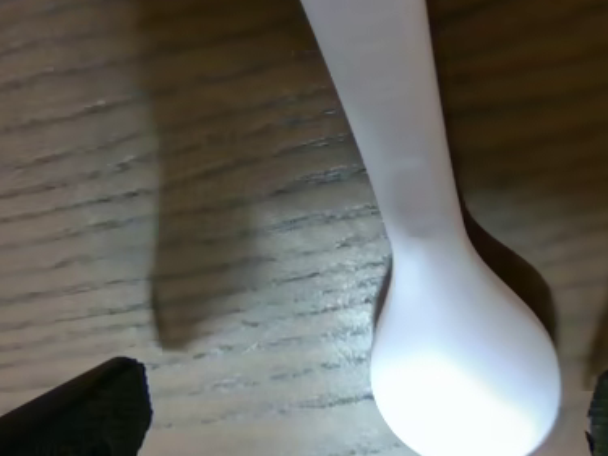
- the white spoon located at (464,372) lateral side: Right.
